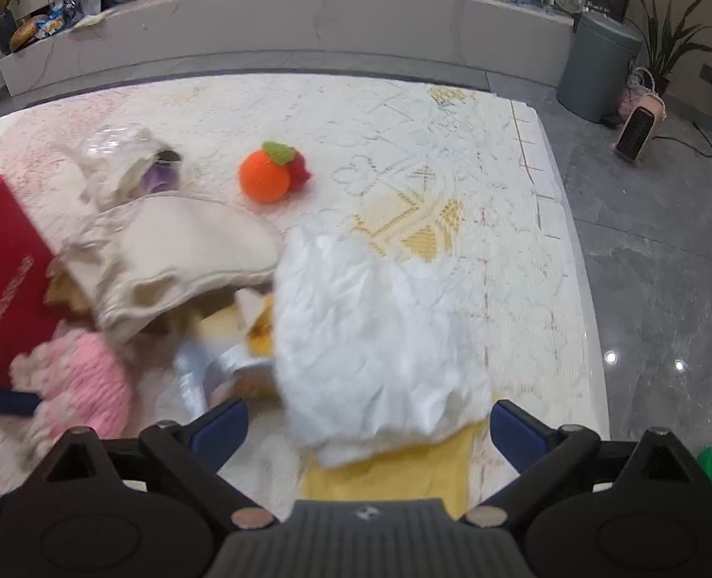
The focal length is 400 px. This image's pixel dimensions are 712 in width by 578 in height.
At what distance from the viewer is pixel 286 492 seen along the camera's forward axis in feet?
0.591

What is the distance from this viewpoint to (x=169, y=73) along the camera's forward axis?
4.480ft

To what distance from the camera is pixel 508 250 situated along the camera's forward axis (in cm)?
27.5

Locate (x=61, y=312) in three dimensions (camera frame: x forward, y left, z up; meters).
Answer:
(0.229, 0.211, -0.013)

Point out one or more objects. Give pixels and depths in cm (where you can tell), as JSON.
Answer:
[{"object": "yellow cloth", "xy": [392, 473], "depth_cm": 18.6}, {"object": "crumpled white plastic bag", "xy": [377, 337]}]

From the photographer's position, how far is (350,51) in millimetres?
1381

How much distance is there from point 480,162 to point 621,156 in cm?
109.2

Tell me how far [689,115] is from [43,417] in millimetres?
2404

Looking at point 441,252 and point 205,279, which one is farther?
point 441,252

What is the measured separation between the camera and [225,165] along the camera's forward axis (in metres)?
0.335

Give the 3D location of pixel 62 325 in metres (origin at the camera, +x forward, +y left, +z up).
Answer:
(0.229, 0.212, -0.023)

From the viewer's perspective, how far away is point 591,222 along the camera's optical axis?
2.868 ft

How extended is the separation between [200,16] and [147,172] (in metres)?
1.553

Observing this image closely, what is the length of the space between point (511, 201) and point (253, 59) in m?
1.465

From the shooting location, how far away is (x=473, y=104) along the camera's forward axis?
40.4cm

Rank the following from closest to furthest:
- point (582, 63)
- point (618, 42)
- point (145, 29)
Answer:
point (618, 42)
point (582, 63)
point (145, 29)

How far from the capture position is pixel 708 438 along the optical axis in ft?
1.805

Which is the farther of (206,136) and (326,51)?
(326,51)
